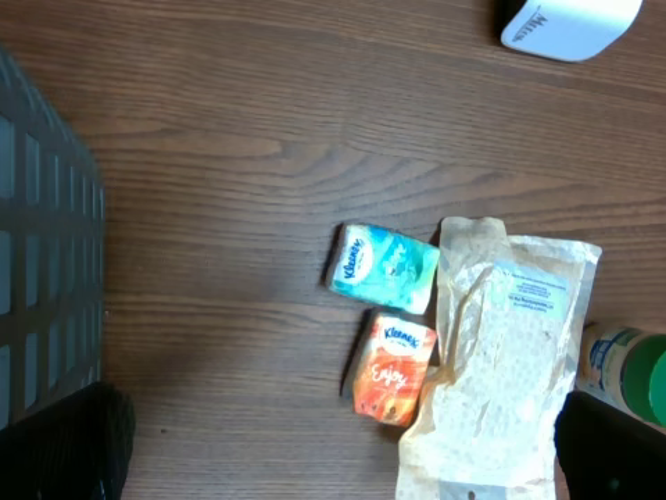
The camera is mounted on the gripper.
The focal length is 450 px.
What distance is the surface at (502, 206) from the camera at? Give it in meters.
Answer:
0.376 m
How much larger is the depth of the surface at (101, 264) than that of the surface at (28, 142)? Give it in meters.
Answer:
0.137 m
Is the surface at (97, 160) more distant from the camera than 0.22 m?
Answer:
yes
